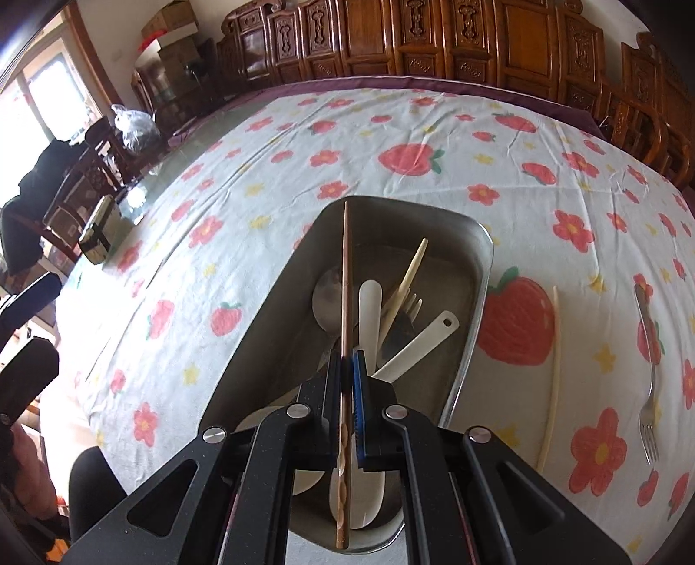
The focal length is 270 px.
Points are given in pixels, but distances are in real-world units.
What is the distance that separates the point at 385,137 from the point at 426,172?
0.110m

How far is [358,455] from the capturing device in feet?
0.224

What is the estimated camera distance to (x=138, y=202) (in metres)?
0.455

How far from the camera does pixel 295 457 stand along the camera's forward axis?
66 mm

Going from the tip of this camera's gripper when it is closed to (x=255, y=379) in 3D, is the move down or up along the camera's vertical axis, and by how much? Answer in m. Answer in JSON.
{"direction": "down", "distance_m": 0.020}

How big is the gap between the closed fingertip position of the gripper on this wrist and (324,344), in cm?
6.5

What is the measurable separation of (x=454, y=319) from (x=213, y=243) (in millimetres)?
268

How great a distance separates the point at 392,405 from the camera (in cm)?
8.3

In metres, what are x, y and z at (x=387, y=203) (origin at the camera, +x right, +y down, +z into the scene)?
(0.030, -0.065, 0.184)

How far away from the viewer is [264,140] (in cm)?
42.0

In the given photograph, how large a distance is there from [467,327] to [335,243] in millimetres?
118

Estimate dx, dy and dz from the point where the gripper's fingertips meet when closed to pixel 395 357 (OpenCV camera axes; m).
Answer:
(0.027, 0.000, 0.021)

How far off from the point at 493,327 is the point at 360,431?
0.143 m

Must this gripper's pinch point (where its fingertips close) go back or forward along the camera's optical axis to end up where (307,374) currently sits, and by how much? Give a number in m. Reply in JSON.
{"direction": "forward", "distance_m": 0.054}

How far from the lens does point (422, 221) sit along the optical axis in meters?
0.180

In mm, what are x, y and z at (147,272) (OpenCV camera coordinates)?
(-276, -29, 296)

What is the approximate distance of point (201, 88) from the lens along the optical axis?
109.6cm

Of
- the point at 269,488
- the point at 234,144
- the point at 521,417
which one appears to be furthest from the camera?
the point at 234,144

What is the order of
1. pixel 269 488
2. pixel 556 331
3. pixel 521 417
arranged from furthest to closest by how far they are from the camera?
1. pixel 556 331
2. pixel 521 417
3. pixel 269 488

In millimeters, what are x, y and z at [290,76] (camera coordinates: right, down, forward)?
(-297, -1171, 1070)

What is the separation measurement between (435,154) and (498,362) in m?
0.257

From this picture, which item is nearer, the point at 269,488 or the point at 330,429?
the point at 269,488

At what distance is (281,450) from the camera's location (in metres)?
0.061

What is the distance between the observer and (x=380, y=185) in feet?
0.901

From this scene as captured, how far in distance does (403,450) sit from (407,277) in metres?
0.119

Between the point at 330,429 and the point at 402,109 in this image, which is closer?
the point at 330,429
